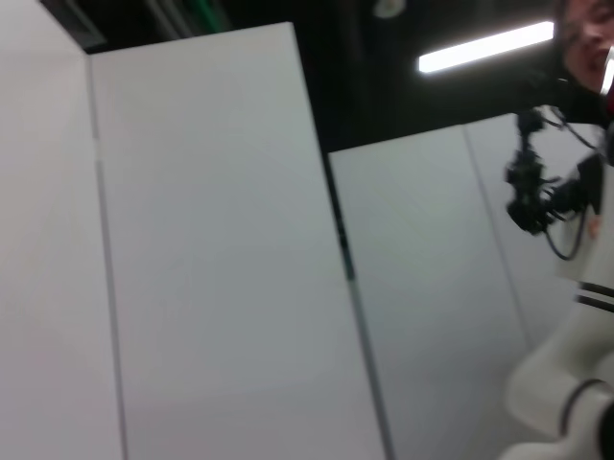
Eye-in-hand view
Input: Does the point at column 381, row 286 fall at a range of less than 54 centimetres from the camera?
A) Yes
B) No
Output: B
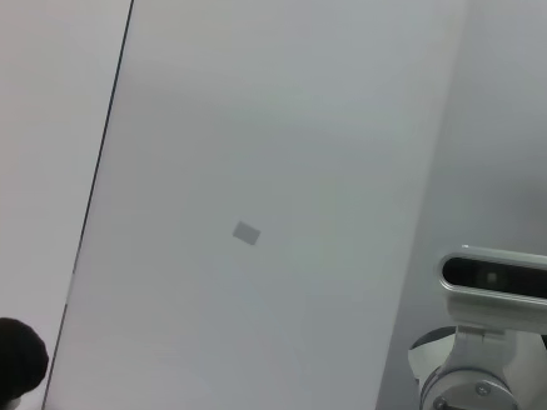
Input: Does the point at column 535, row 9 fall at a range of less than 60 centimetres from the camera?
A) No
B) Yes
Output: A
